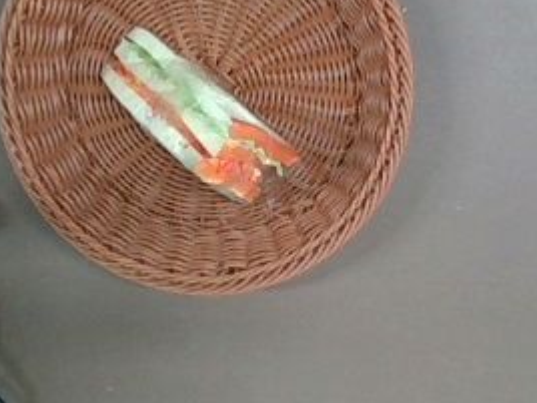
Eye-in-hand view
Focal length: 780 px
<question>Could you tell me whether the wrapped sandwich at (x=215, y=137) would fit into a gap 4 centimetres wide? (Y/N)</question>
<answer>N</answer>
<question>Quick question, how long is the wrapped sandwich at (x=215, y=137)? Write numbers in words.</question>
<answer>Fourteen centimetres</answer>
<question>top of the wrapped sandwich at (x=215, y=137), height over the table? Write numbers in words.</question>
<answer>Twelve centimetres</answer>
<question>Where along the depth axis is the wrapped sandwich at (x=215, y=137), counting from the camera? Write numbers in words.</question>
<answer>Forty-eight centimetres</answer>
